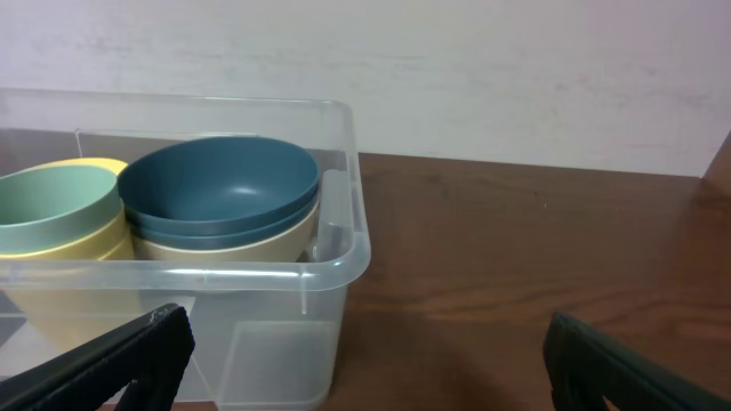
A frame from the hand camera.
lateral move to align with the green cup seen at column 59, row 200 (cm): left 20
fingertips to the blue bowl seen at column 217, row 186 along approach axis (cm): 28
gap fingertips the yellow bowl seen at column 93, row 246 (cm): 20
forward gap from fingertips along the tool axis to the green cup seen at column 59, row 200 (cm): 15
the blue bowl seen at column 217, row 186 sideways distance from gripper (cm): left 15
